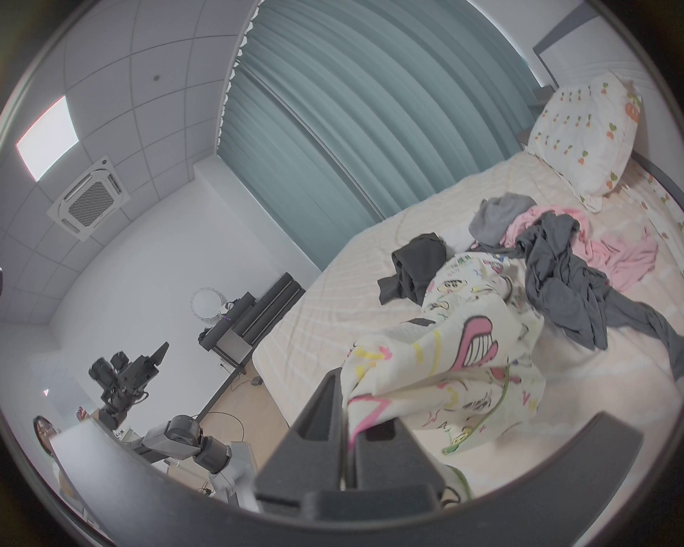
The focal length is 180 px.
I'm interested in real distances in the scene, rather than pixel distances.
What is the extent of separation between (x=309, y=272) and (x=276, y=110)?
2.35 metres

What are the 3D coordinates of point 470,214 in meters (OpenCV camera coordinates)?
(0.505, -0.231, 0.608)

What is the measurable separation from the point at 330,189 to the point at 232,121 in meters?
1.79

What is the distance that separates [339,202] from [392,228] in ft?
3.23

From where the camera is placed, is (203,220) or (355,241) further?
(203,220)

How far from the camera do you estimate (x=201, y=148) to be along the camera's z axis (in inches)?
82.51

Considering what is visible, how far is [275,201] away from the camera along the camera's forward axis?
2.55 m

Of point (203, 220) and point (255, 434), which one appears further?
point (203, 220)

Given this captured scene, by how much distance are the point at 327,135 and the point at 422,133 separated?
86.1cm

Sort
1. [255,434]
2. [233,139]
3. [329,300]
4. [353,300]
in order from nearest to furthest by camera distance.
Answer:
[353,300]
[329,300]
[255,434]
[233,139]

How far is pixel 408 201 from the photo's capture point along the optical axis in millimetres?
1545

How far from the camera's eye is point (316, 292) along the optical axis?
1290 millimetres

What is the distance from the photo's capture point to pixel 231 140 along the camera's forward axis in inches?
82.44

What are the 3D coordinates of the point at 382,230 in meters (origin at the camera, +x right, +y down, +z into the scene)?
(0.308, -0.326, 1.328)

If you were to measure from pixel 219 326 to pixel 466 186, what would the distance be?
2.91 meters

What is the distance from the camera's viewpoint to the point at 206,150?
7.289 ft

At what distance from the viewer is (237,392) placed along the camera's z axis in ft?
6.69

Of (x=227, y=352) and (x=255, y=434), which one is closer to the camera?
(x=255, y=434)

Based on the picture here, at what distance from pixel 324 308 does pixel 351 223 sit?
1396mm

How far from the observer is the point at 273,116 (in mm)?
1540

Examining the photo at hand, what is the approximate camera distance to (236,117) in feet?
5.72

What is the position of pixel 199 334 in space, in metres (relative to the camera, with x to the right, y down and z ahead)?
(-2.018, 0.863, 2.150)

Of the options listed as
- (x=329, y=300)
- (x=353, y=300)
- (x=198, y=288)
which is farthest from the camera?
(x=198, y=288)
